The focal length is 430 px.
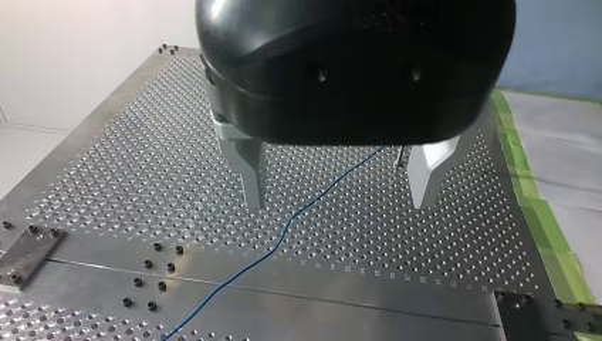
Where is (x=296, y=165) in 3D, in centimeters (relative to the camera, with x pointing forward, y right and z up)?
(74.9, -1.7, 3.2)

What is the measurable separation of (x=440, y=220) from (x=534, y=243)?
13.6 centimetres

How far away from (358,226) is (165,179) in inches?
12.49

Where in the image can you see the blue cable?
(286, 230)

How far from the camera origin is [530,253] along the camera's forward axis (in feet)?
2.046

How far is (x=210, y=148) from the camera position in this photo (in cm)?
77.3

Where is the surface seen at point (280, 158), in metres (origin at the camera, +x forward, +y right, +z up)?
(0.764, -0.045, 0.045)

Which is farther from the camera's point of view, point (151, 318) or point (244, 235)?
point (244, 235)

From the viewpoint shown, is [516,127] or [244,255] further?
[516,127]

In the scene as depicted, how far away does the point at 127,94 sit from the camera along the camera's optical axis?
904mm

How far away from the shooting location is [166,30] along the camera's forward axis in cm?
155.7

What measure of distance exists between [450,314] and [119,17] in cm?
152.8

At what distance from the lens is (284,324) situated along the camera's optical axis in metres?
0.505

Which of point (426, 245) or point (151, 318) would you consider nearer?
point (151, 318)

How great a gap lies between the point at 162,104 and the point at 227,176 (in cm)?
27.8

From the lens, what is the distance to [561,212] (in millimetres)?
706

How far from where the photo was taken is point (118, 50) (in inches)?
64.46

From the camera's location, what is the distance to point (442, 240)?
24.81 inches
